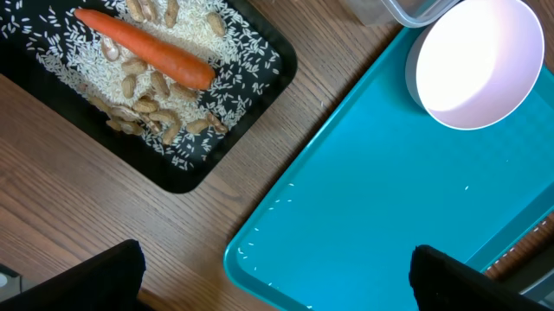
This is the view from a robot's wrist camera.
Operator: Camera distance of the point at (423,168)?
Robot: 335 mm
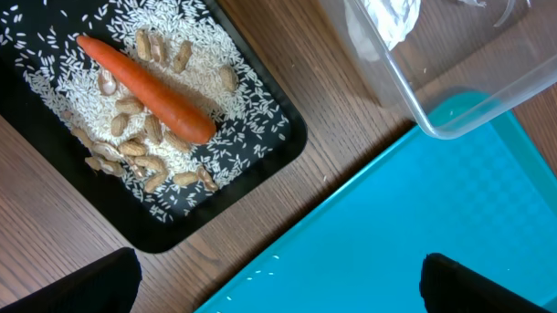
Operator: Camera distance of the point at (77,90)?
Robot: 262 mm
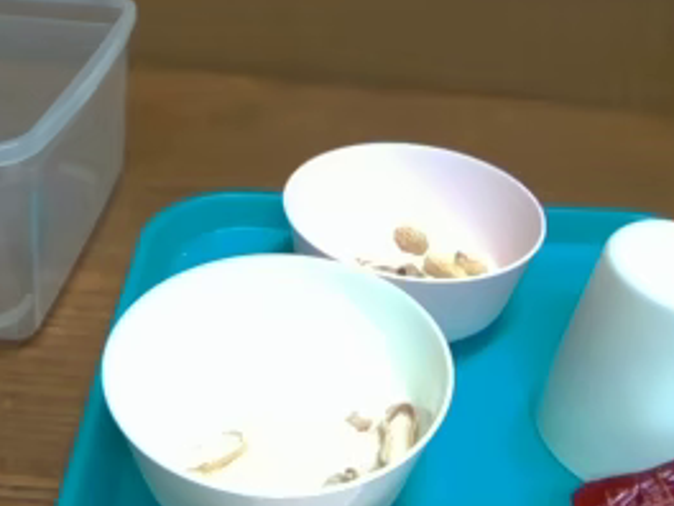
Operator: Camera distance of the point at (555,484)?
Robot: 313 mm
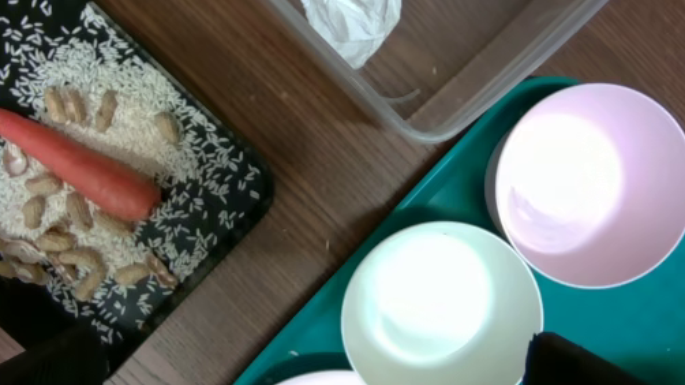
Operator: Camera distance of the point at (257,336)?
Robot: 308 mm
